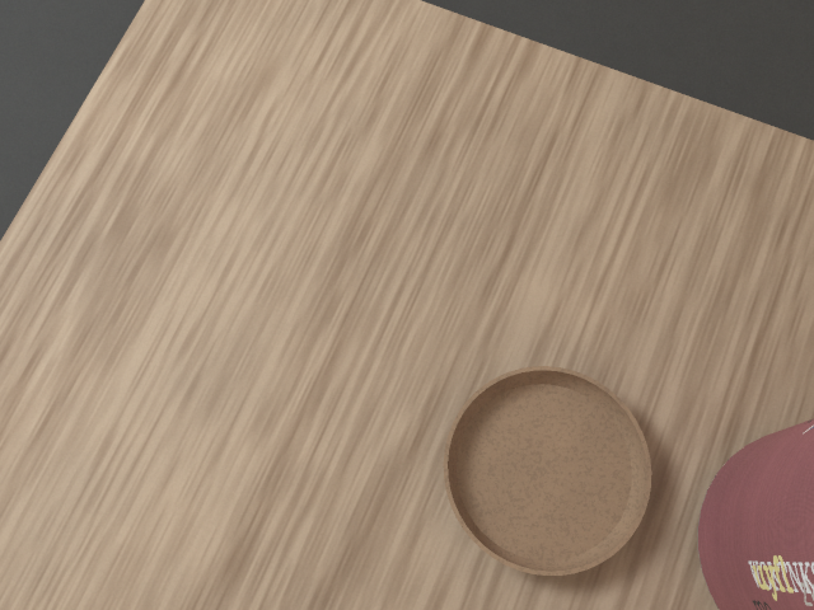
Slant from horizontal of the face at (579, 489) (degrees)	0°
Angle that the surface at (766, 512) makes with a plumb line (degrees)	0°
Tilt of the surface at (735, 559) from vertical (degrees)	0°
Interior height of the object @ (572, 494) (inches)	0.3 in
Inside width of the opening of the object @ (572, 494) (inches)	2.4 in
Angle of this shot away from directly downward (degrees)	16°
